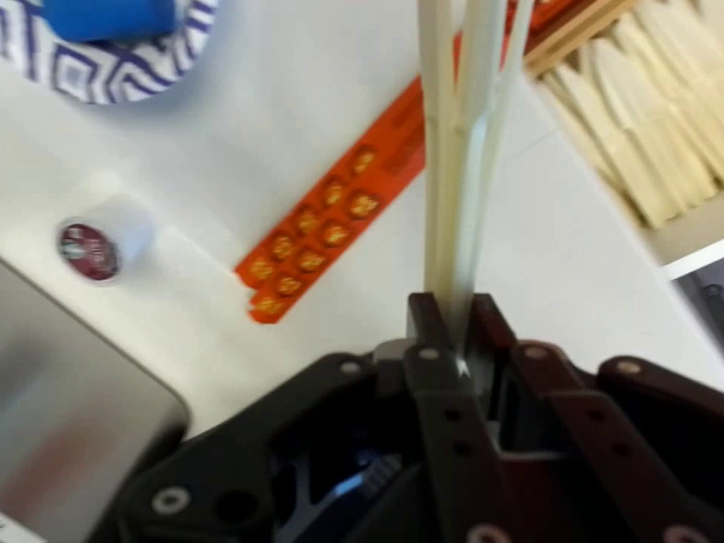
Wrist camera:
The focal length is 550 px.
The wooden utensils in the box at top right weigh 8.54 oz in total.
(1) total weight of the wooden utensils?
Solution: 8.54 oz
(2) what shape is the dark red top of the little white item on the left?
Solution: round
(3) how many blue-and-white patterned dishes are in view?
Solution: one
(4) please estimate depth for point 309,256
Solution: Approximately 35.0 cm
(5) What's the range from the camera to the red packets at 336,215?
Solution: Approximately 33.1 cm
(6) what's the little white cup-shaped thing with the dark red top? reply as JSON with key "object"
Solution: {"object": "coffee pod"}
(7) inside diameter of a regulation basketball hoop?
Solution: 18 inches (about 46 cm)
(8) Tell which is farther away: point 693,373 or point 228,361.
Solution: Point 228,361
